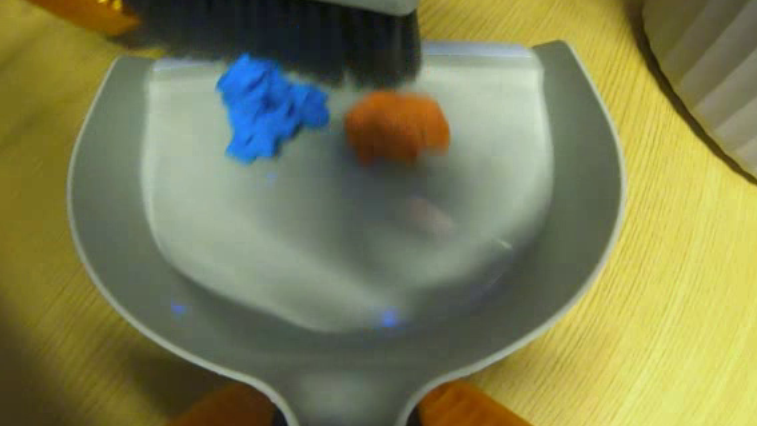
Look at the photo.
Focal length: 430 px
[request] To pick up the orange paper wad seen at <397, 128>, how wide is it across?
[reply] 41 millimeters.
[request] If I drew a straight line from the blue paper wad seen at <267, 106> to the orange paper wad seen at <397, 128>, how long would it be?
[reply] 53 millimeters.
[request] How far away does the orange paper wad seen at <397, 128> sit from the point where this was shot?
[reply] 158 millimeters.
[request] What's the distance from my viewpoint to the blue paper wad seen at <267, 106>?
[reply] 169 millimeters.
